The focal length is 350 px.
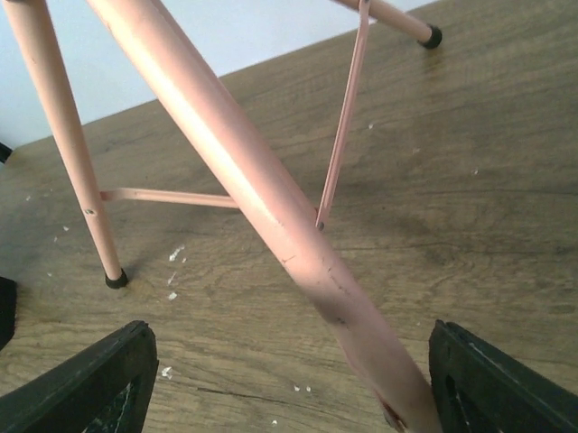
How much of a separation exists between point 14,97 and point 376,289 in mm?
735

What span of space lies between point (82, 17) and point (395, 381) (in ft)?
1.890

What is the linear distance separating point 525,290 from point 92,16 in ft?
1.870

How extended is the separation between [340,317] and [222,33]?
1.514 ft

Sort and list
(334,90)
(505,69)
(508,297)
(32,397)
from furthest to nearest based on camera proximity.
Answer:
(334,90) → (505,69) → (508,297) → (32,397)

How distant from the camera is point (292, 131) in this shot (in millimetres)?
371

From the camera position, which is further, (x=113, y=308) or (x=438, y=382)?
(x=113, y=308)

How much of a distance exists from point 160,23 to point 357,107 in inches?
11.23

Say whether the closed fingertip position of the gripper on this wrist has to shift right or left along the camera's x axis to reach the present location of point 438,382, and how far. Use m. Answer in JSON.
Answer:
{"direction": "right", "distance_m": 0.036}

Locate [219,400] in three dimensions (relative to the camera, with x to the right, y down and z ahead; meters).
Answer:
(-0.048, 0.132, 0.251)

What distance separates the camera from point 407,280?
0.234 m

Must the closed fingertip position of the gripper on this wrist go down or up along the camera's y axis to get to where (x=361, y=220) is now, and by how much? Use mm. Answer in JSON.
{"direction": "up", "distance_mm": 31}

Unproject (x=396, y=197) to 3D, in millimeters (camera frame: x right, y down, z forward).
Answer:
(84, -15, 272)

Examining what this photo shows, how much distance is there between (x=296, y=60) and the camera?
0.440 meters

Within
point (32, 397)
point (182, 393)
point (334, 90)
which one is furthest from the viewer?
point (334, 90)

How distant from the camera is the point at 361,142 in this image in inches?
12.54

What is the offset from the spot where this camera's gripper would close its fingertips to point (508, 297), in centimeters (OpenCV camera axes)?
(12.7, 1.3, 10.8)

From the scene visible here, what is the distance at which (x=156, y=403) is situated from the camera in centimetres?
27.3

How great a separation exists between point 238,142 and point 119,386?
0.060m

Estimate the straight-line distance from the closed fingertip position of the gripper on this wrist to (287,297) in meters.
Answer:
0.176

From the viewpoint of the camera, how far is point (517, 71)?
0.281 meters

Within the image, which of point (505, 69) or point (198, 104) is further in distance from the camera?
point (505, 69)

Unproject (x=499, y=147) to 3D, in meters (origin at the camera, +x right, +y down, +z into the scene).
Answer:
(0.154, -0.050, 0.253)

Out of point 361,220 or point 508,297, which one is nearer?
point 508,297

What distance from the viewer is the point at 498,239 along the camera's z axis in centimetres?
22.2

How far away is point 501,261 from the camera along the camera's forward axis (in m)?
0.214

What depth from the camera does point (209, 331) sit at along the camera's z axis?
0.285 m
